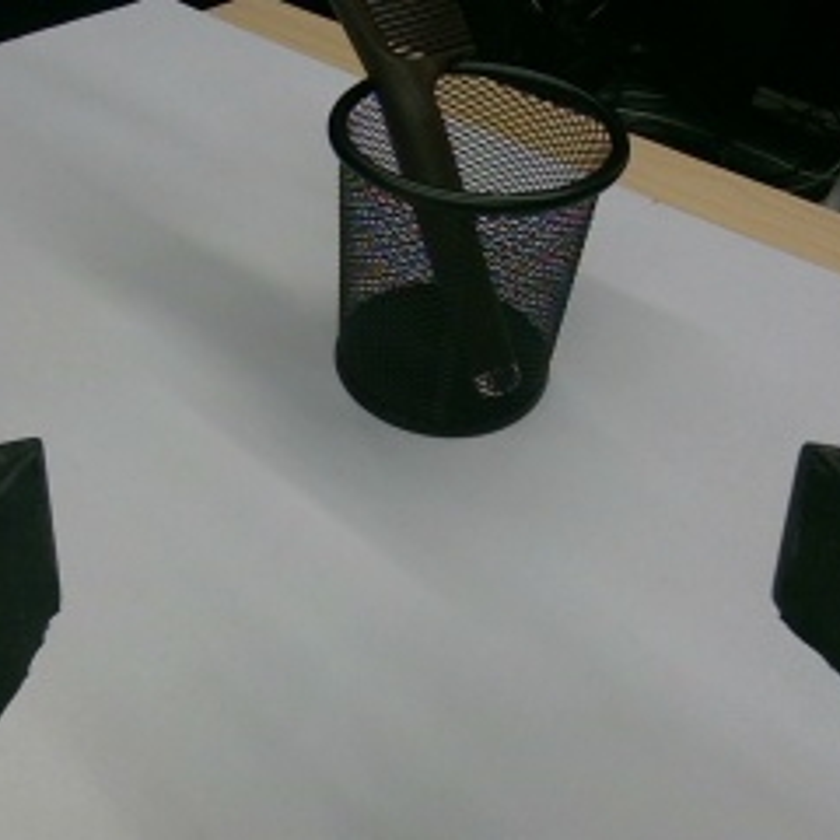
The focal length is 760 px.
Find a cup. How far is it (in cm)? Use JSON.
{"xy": [470, 264], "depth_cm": 22.2}
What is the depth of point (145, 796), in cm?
19.1
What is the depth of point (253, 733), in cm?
20.2
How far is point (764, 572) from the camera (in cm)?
23.9
